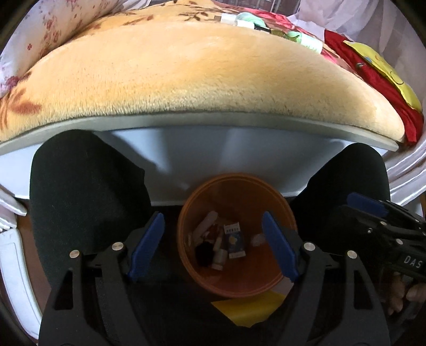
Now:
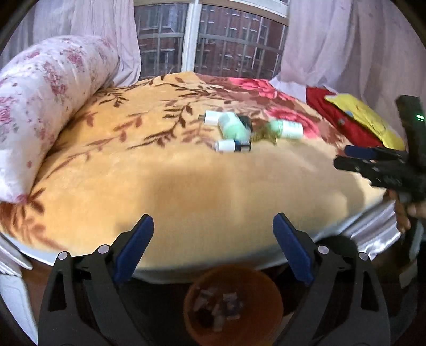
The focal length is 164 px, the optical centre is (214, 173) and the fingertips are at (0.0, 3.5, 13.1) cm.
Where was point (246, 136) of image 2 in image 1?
[265, 26]
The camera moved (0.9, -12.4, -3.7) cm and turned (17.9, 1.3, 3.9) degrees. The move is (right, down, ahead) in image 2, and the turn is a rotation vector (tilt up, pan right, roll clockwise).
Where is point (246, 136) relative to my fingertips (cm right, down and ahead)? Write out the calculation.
Same point in image 1: (265, 26)
Lens distortion: too large to triangulate
Estimated depth ≈ 30.5 cm
Right of the camera = (x - centre x) × depth / focal length = (246 - 214) × 30.5 / 164 = 6.0 cm
Down from the camera = (y - centre y) × depth / focal length = (136 - 173) × 30.5 / 164 = -6.9 cm
Offset = (right, down, depth) - fingertips = (6.0, -6.9, 30.5) - (0.0, 3.5, 13.1) = (6.0, -10.4, 17.4) cm
Between the fingers? no
